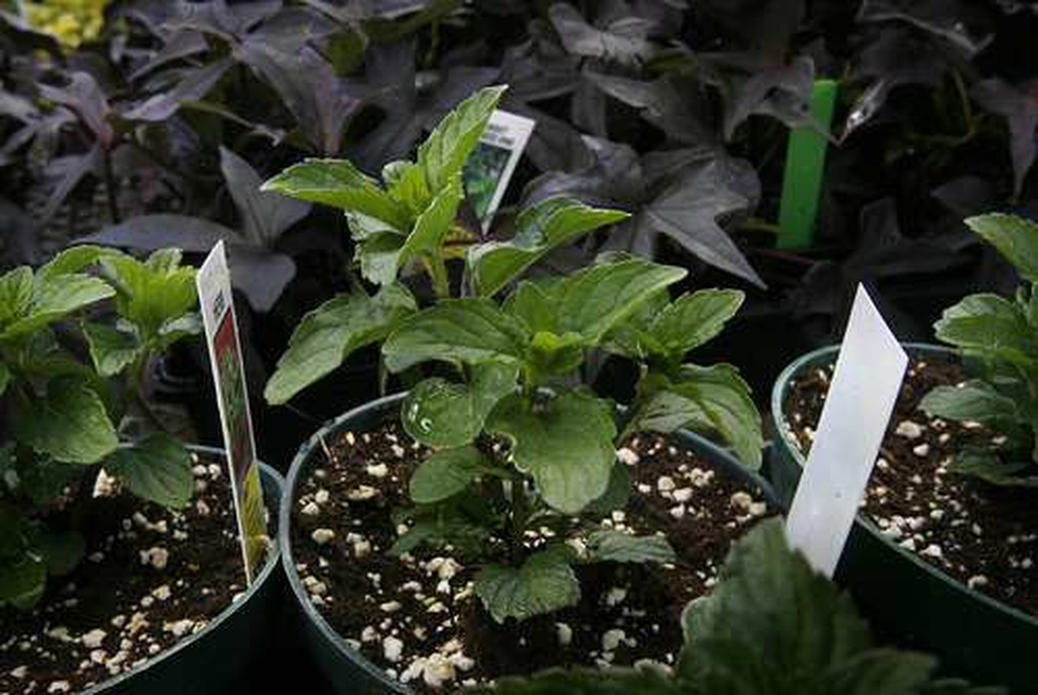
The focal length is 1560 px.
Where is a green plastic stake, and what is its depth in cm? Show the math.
Pixel: (804, 171)
Edge pixels: (789, 247), (825, 79)
Size in pixels = sqrt((825 - 789)^2 + (247 - 79)^2) = 172 px
True size ≈ 7.5 cm
Distance from the camera = focal length * true size / size in pixels = 1560 * 7.5 / 172 = 68.0 cm
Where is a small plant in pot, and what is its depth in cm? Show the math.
Pixel: (511, 370)
Edge pixels: (345, 162), (644, 561)
Size in pixels = sqrt((644 - 345)^2 + (561 - 162)^2) = 499 px
True size ≈ 13.3 cm
Distance from the camera = focal length * true size / size in pixels = 1560 * 13.3 / 499 = 41.6 cm
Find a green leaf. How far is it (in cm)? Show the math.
Pixel: (532, 241)
Edge pixels: (470, 276), (623, 212)
Size in pixels = sqrt((623 - 470)^2 + (276 - 212)^2) = 166 px
True size ≈ 4.5 cm
Distance from the camera = focal length * true size / size in pixels = 1560 * 4.5 / 166 = 42.3 cm
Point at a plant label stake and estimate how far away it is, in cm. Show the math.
Pixel: (233, 405)
Edge pixels: (216, 243), (250, 584)
Size in pixels = sqrt((250 - 216)^2 + (584 - 243)^2) = 343 px
True size ≈ 10.1 cm
Distance from the camera = focal length * true size / size in pixels = 1560 * 10.1 / 343 = 45.9 cm
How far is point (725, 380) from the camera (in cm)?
41.2
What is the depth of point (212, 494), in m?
0.523
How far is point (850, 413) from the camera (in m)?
0.400
